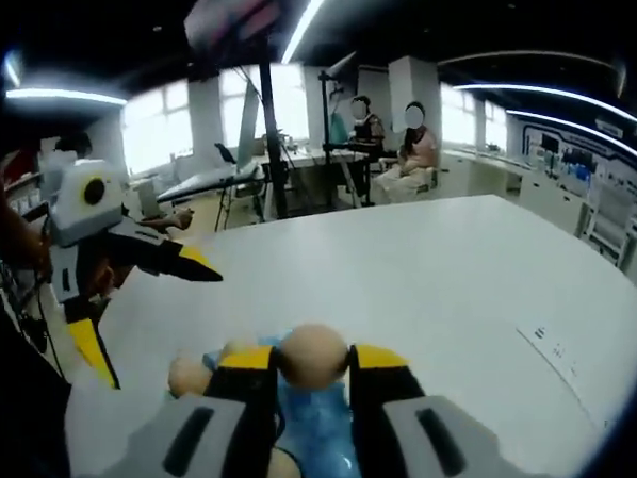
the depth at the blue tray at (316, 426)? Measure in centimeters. 11.6 centimeters
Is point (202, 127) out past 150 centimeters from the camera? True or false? true
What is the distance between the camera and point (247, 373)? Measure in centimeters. 7.1 centimeters
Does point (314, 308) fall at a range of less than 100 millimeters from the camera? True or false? false
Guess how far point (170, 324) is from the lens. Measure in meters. 0.227 meters
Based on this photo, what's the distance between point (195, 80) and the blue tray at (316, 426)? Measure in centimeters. 489.8 centimeters
